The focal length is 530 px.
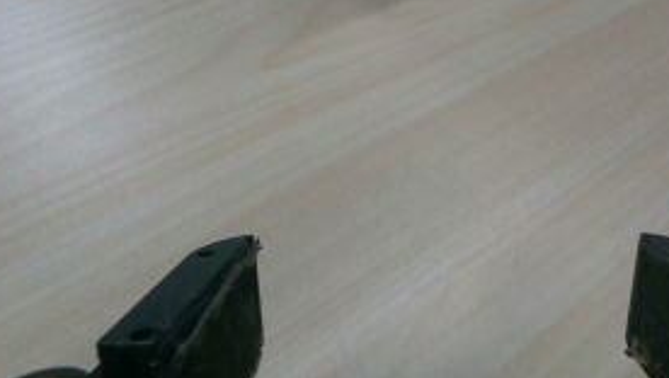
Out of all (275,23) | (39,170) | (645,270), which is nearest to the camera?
(645,270)

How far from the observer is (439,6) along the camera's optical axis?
0.224 metres

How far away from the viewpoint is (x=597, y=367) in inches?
4.93

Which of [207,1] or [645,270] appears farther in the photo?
[207,1]

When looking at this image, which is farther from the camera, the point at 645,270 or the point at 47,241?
the point at 47,241

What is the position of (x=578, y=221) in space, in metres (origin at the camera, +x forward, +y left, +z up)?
(0.154, -0.075, -0.010)

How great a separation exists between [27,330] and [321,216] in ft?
0.257

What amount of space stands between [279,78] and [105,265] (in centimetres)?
8.7

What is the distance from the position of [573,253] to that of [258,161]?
0.100 meters

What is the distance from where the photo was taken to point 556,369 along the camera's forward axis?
4.94 inches

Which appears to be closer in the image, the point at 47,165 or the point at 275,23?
the point at 47,165

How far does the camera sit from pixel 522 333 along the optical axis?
132mm

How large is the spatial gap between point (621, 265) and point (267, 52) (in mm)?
143

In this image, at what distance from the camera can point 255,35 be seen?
0.692 feet

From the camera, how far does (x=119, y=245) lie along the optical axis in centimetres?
15.2

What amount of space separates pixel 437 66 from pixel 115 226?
0.123 meters

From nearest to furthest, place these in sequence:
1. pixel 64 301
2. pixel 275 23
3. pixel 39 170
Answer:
pixel 64 301
pixel 39 170
pixel 275 23

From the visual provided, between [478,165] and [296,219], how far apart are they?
6.1 cm

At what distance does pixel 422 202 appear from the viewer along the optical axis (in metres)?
0.160

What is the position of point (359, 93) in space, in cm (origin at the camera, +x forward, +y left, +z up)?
(19.0, -1.0, 3.4)

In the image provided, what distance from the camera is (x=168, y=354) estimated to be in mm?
66

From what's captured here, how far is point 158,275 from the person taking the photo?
14.5cm

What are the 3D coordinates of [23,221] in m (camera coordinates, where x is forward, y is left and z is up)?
(0.157, 0.085, -0.010)
